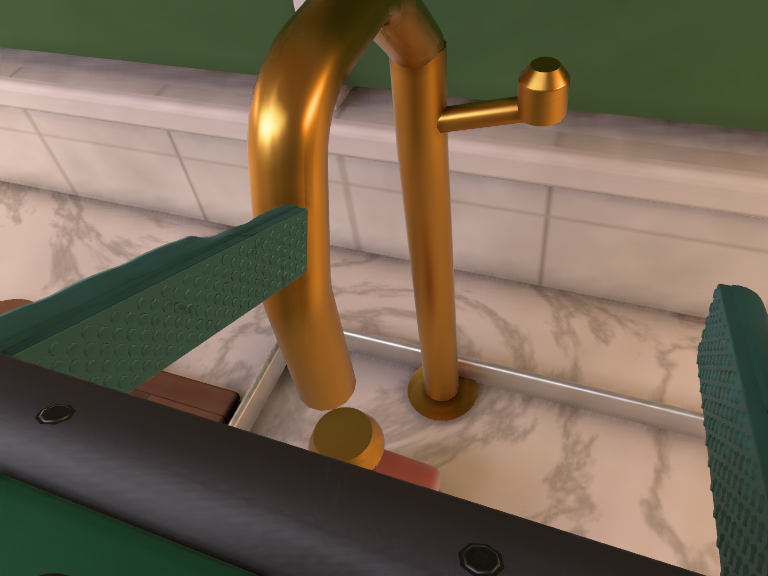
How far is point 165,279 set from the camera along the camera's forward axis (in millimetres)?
159

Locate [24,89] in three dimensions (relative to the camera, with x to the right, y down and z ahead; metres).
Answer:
(-0.431, -0.238, 0.774)

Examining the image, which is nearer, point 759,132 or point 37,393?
point 37,393

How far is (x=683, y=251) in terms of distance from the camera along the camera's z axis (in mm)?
614

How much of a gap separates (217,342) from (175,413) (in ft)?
2.152

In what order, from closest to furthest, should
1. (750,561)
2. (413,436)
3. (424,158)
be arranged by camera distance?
(750,561), (424,158), (413,436)

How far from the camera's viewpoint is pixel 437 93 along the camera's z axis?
38.2 centimetres

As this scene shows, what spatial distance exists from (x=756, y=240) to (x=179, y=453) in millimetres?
614

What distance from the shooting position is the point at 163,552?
6.5 cm

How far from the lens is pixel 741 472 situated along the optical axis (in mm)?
115

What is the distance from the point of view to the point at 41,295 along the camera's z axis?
2.639 ft

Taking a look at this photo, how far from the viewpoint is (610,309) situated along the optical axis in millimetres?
693

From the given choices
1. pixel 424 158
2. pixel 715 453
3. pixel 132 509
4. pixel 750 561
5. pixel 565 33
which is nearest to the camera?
pixel 132 509

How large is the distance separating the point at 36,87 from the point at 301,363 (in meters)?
0.655

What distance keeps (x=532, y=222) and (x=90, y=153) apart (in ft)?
1.878

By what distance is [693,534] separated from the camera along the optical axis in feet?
1.750

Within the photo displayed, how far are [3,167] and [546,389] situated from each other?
82.6 centimetres

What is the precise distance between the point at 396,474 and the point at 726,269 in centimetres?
37.4

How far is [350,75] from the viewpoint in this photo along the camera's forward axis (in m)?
0.643

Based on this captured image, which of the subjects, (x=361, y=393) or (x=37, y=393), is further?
(x=361, y=393)

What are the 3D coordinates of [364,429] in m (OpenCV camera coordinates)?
(-0.012, 0.085, 0.388)

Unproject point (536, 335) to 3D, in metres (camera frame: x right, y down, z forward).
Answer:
(0.161, 0.050, 0.682)

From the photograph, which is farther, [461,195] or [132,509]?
[461,195]
